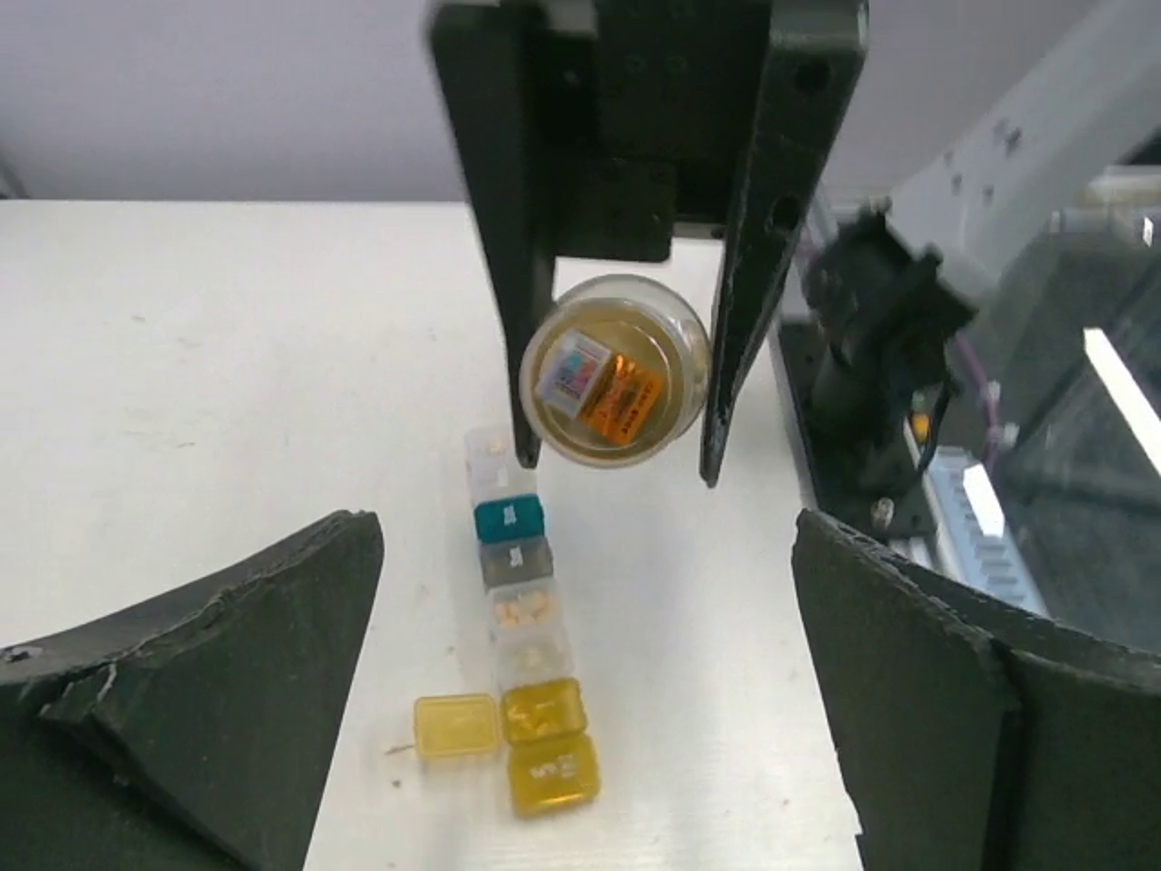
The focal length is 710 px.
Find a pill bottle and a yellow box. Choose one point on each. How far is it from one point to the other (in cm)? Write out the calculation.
Pill bottle: at (614, 371), depth ≈ 16.2 cm
Yellow box: at (554, 775), depth ≈ 33.0 cm
Difference in the image plane ≈ 17.3 cm
Depth difference = 33.0 − 16.2 = 16.8 cm
Straight-line distance = √(difference in the image plane² + depth difference²) = √(17.3² + 16.8²) = 24.1 cm
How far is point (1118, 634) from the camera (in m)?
0.402
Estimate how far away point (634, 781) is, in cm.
35.1
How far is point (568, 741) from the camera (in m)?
0.341
